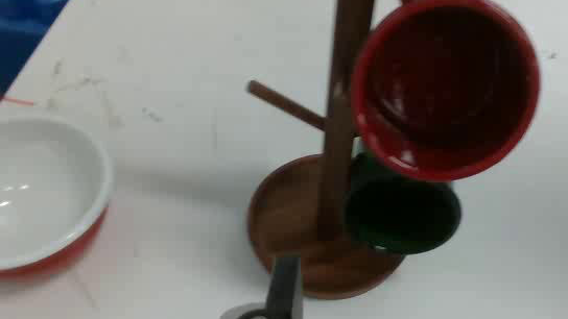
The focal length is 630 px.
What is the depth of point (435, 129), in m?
0.41
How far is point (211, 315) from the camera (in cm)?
49.2
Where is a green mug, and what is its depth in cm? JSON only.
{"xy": [398, 214], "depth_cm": 49.9}
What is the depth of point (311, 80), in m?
0.65
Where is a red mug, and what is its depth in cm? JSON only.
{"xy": [446, 86], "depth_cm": 40.4}
